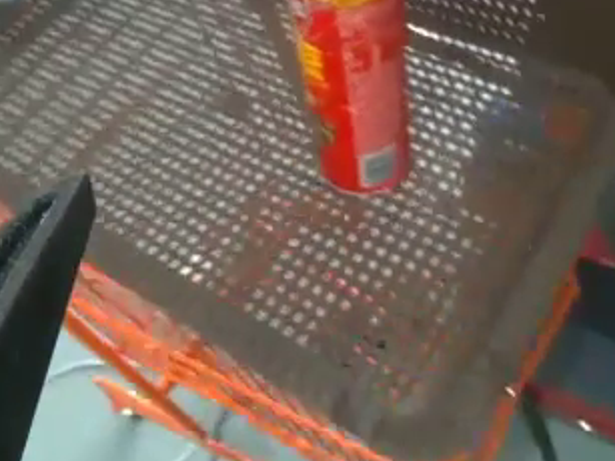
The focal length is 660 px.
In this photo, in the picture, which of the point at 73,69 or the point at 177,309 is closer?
the point at 177,309

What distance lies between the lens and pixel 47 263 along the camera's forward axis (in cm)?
10.1

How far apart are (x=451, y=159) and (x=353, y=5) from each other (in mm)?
179

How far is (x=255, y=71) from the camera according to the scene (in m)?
0.54

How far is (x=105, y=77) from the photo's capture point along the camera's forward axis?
562 millimetres

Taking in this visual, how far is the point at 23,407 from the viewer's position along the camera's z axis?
9.2cm

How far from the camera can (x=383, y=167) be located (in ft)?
1.49

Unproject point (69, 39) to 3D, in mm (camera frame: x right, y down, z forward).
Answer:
(-216, -173, 587)

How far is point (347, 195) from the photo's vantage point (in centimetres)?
47.7

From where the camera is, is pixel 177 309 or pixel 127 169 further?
pixel 127 169

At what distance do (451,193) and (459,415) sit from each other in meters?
0.19

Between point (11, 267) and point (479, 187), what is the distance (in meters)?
0.41

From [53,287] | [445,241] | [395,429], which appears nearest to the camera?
[53,287]

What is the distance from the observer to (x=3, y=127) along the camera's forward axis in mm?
556

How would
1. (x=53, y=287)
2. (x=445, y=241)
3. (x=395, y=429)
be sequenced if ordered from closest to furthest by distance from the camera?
(x=53, y=287)
(x=395, y=429)
(x=445, y=241)

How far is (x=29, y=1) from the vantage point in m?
0.60

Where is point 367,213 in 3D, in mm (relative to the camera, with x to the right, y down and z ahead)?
(42, -12, 467)

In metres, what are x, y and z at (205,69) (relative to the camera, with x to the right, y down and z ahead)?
(-0.086, -0.135, 0.548)

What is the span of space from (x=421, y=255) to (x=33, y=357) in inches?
14.55

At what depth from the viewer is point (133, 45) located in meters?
0.57

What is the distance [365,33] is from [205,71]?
230mm

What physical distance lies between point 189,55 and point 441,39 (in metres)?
0.21
